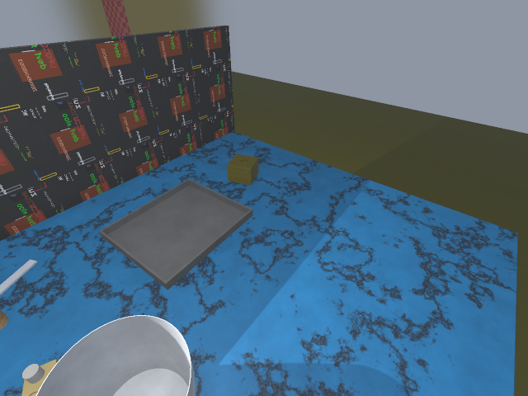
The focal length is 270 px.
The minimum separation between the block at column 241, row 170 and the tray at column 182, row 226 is 9 cm.
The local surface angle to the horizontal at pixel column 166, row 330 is 87°.
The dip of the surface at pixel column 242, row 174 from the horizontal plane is 90°.
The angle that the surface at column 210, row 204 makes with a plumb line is 90°.
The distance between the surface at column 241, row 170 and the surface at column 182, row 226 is 28 cm.
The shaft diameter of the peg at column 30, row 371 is 2 cm.
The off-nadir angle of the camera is 52°.
